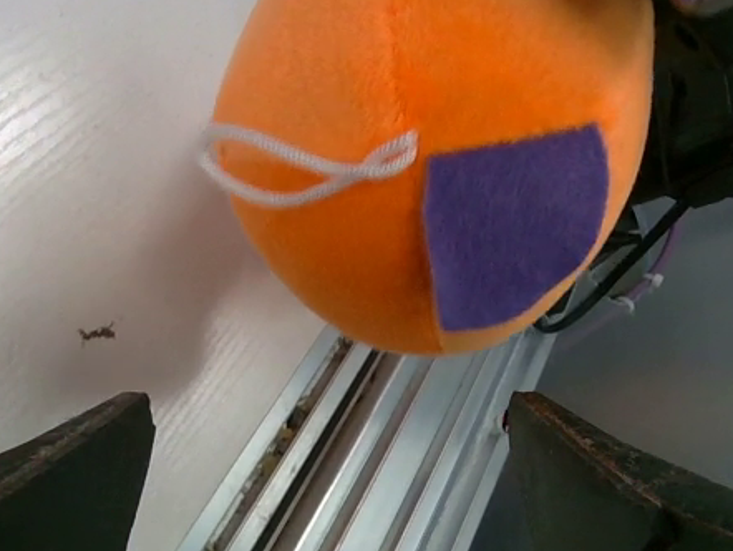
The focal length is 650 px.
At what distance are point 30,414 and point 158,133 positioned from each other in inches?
4.54

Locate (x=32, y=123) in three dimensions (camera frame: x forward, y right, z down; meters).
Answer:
(0.225, -0.115, -0.052)

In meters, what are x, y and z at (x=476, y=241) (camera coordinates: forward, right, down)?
(0.111, 0.019, -0.006)

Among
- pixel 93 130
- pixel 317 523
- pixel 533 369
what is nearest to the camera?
pixel 93 130

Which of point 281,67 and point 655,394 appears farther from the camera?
point 655,394

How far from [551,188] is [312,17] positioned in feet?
0.17

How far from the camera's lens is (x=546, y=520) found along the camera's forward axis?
120 millimetres

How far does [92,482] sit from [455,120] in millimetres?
90

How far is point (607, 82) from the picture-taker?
109 millimetres

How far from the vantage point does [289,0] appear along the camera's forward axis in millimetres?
124

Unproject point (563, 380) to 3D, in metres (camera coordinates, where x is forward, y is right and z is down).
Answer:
(0.395, 0.120, 0.065)

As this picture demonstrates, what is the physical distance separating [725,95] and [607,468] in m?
0.29

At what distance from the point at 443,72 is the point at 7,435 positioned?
17.4 cm

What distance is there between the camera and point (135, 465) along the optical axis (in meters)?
0.14

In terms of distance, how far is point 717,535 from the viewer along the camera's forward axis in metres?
0.07

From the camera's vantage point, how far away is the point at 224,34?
0.29 meters

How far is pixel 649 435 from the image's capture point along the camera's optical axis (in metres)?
0.45

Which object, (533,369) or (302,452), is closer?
(302,452)

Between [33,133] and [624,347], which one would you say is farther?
[624,347]

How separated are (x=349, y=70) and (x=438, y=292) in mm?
41

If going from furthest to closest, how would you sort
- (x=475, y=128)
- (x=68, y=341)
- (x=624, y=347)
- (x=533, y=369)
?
(x=624, y=347) > (x=533, y=369) > (x=68, y=341) > (x=475, y=128)

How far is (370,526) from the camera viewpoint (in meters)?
0.28

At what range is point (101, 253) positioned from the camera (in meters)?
0.23
